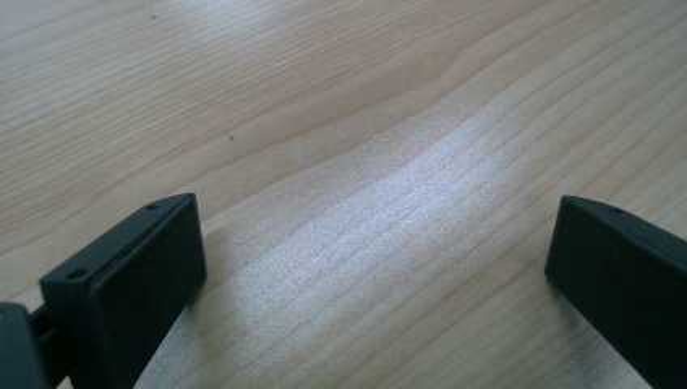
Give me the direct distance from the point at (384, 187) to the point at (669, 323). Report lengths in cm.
About 7.1 centimeters.
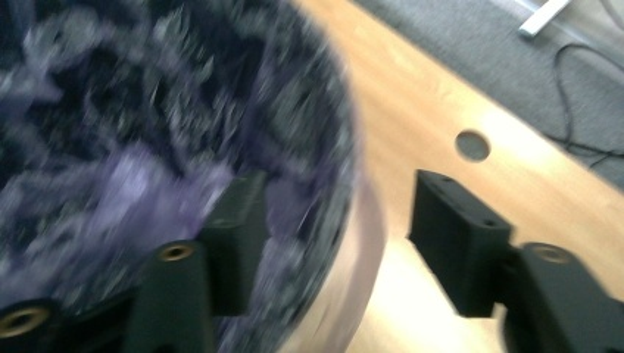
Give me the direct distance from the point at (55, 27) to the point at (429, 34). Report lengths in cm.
About 141.1 centimeters.
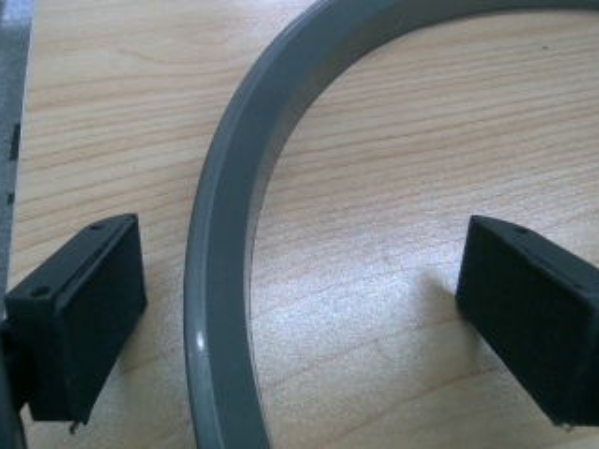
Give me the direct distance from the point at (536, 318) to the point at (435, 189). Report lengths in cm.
About 5.6 centimeters.
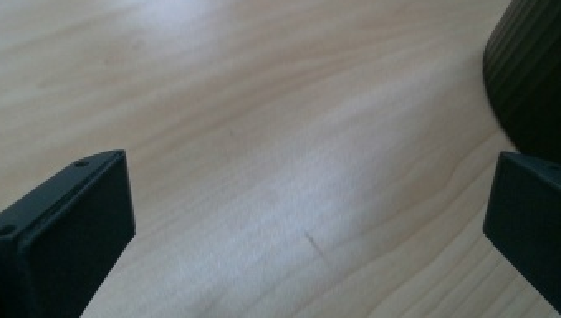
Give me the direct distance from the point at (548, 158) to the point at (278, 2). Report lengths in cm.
About 18.7 centimeters.
